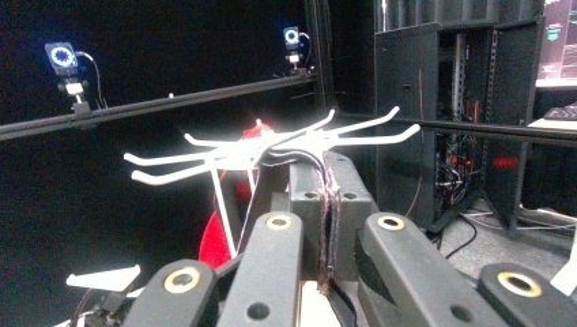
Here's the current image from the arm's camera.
The actual distance between the spot at pixel (512, 230) and the spot at pixel (539, 34) is close to 0.9 m.
The distance from the spot at pixel (181, 241) to the spot at pixel (138, 215) is 0.2 m.
Seen from the camera, the spot at pixel (512, 230) lies at a depth of 1.4 m.
Of the spot at pixel (354, 106) and the spot at pixel (539, 34), the camera is farther from the spot at pixel (354, 106).
